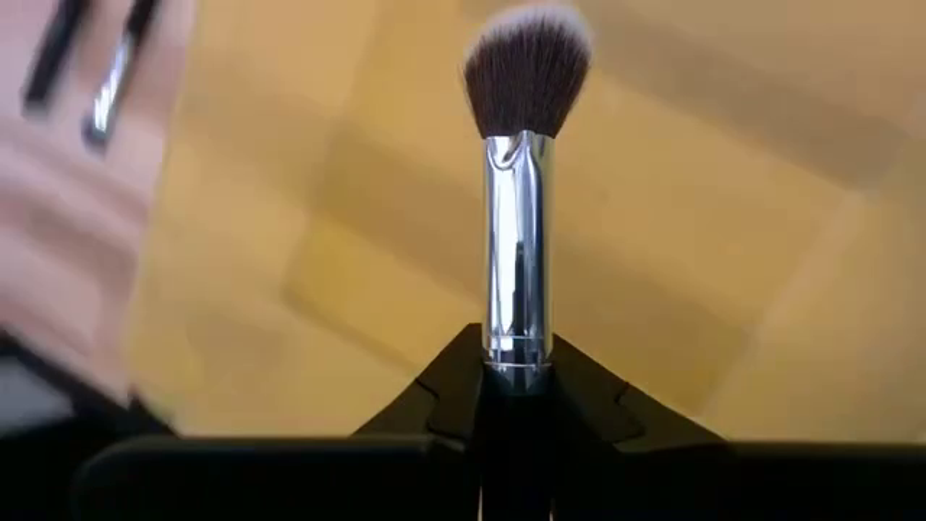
Query: Find the true width of the silver ferrule at column 518, row 154.
Result: approx. 1.1 cm
Query: Tell me the distance from the camera to the silver ferrule at column 518, row 154.
Result: approx. 8.2 cm
Query: Please give distance of the silver ferrule at column 518, row 154 from the fluffy silver-ferruled brush at column 528, row 58.
Result: approx. 1.7 cm
Query: How long do you think the silver ferrule at column 518, row 154 is?
Result: approx. 4.5 cm
Query: Guess how far the fluffy silver-ferruled brush is from the lens.
Result: approx. 8.1 cm
